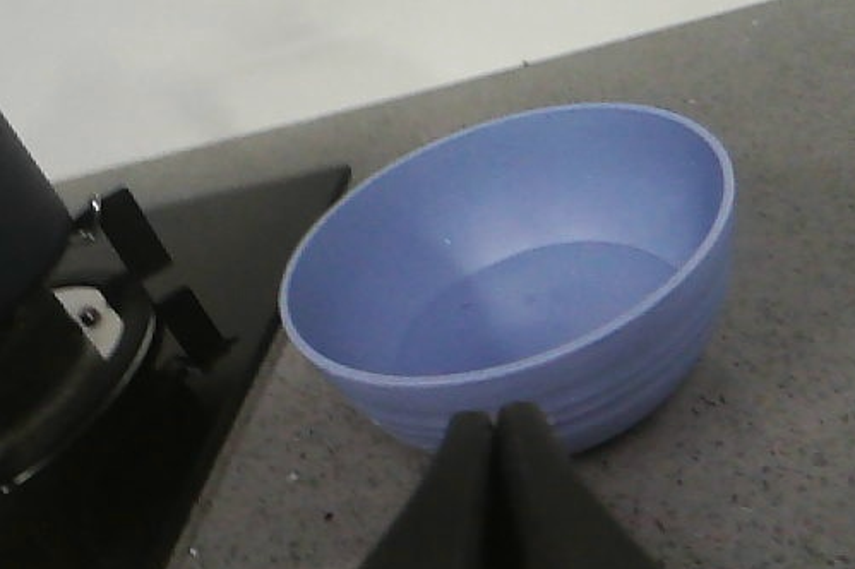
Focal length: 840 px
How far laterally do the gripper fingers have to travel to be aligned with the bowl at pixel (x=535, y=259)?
Right: 0.7 inches.

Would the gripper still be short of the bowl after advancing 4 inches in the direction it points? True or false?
True.

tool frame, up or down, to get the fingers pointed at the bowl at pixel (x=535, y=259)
Down.

